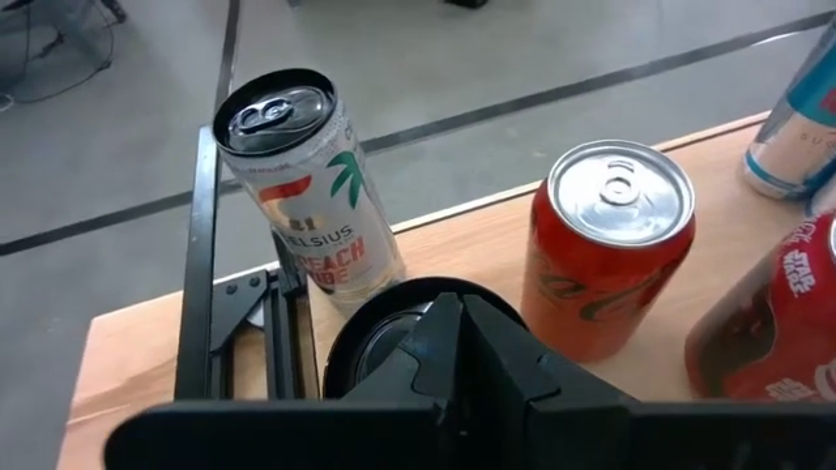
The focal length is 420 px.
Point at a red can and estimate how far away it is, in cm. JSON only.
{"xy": [610, 236], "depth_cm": 15.3}
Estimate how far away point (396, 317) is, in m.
0.120
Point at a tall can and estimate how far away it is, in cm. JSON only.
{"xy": [285, 137], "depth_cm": 16.4}
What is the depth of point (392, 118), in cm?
177.2
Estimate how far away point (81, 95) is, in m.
2.287
